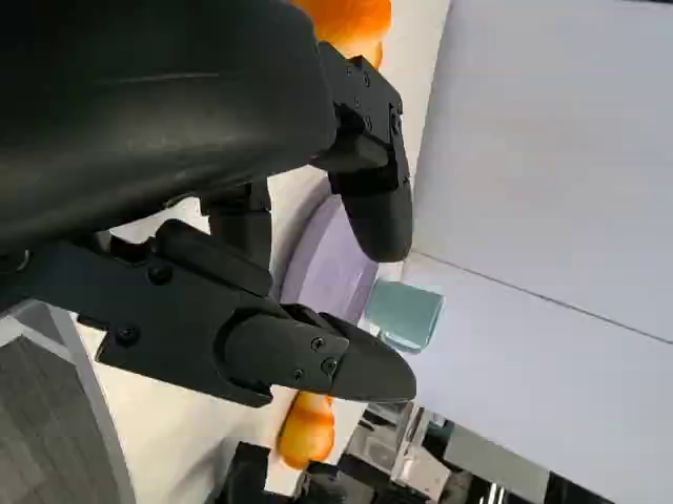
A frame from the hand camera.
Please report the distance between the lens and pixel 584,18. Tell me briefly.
It's 46.9 centimetres away.
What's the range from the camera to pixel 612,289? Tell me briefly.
Maybe 57.8 centimetres.
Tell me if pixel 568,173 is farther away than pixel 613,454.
no
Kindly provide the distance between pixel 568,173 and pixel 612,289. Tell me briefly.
Around 18.0 centimetres, point to point.
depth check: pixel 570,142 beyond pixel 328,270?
yes
